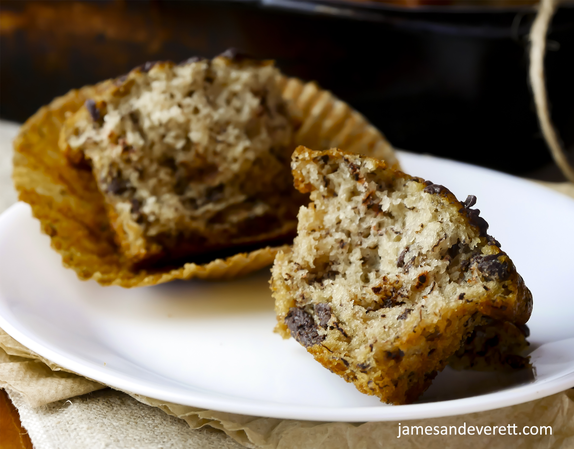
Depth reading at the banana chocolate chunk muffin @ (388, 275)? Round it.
0.18 meters

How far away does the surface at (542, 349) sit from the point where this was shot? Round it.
0.19 meters

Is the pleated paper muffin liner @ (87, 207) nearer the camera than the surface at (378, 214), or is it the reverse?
the surface at (378, 214)

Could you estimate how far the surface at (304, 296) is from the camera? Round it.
0.19 meters

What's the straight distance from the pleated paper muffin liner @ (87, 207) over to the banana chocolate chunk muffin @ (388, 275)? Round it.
0.10 meters

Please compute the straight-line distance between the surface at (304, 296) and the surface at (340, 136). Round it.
0.08 meters

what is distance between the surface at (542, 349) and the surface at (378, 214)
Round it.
0.05 meters

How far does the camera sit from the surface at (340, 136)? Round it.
0.26 meters

